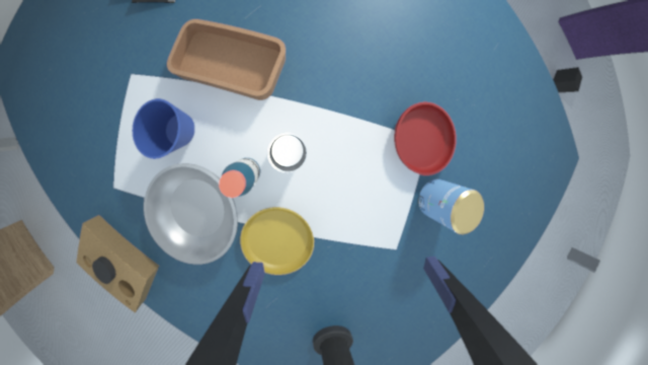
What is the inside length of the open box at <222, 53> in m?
0.163
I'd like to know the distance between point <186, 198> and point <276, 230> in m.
0.165
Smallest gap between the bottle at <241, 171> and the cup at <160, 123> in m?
0.075
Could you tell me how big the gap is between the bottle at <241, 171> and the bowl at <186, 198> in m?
0.007
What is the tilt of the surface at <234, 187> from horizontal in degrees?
0
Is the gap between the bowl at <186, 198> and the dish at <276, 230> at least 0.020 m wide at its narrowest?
no
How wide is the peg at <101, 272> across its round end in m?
0.051
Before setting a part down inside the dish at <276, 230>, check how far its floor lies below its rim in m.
0.017
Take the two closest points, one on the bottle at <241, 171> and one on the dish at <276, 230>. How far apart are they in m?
0.041
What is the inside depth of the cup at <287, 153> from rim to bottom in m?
0.060
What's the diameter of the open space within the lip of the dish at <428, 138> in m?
0.120
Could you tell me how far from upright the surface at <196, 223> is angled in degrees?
90
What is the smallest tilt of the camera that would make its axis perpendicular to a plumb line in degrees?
76
